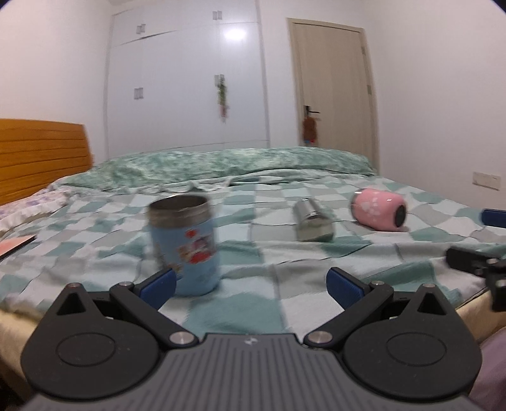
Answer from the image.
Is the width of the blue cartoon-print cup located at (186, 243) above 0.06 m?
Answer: yes
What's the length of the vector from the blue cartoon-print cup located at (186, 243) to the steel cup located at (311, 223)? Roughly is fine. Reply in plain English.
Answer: The steel cup located at (311, 223) lies at a distance from the blue cartoon-print cup located at (186, 243) of about 0.22 m.
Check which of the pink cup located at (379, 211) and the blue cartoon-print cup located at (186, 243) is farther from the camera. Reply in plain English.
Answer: Of the pink cup located at (379, 211) and the blue cartoon-print cup located at (186, 243), the more distant from the viewpoint is the pink cup.
